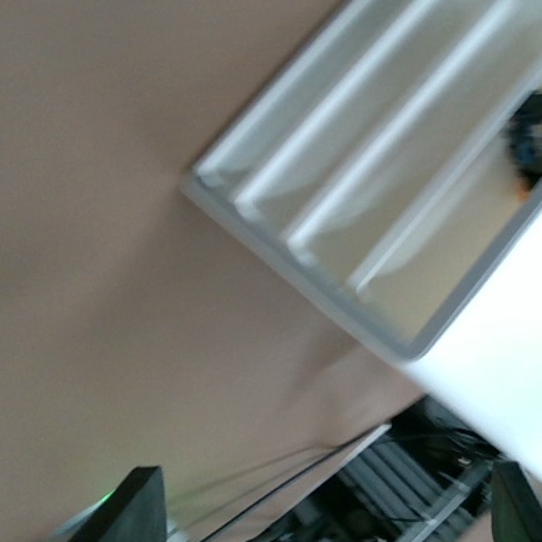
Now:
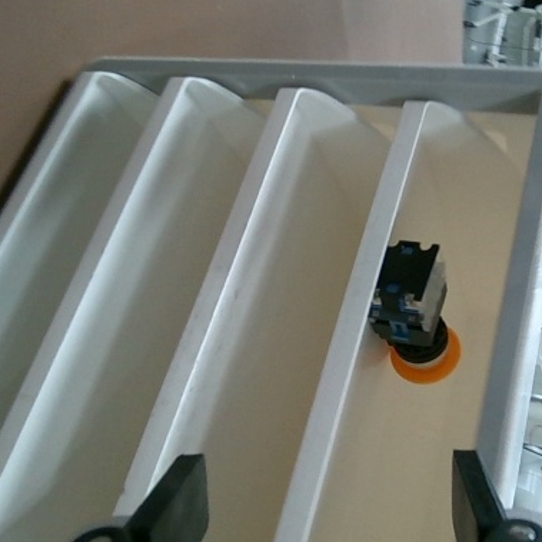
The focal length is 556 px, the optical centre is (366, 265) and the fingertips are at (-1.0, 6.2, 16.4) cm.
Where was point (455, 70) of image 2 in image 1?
out of view
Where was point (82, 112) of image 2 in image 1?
out of view
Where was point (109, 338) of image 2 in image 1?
[345, 120]
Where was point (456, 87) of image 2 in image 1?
out of view
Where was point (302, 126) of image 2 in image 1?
[515, 10]
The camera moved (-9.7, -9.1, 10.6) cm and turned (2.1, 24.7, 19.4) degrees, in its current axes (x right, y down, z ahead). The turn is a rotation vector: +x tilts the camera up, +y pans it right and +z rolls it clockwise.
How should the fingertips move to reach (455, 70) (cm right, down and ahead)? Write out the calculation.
In image 1: out of view, so can't triangulate
Depth: about 26.7 cm
Right of the camera = (x - centre x) * depth / focal length = (455 - 366) * 26.7 / 556 = 4.3 cm
Down from the camera = (y - centre y) * depth / focal length = (70 - 265) * 26.7 / 556 = -9.4 cm
From the fingertips = (right, down, depth) - fingertips = (4.3, -9.4, 26.7) - (-1.0, 6.2, 16.4) = (5.3, -15.6, 10.3) cm
Between the fingers? no
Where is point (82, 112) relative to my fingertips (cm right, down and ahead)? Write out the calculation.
In image 1: out of view, so can't triangulate
Depth: about 32.2 cm
Right of the camera: about -16.6 cm
Down from the camera: about -8.9 cm
From the fingertips = (right, down, depth) - fingertips = (-16.6, -8.9, 32.2) - (-1.0, 6.2, 16.4) = (-15.6, -15.1, 15.8) cm
Between the fingers? no
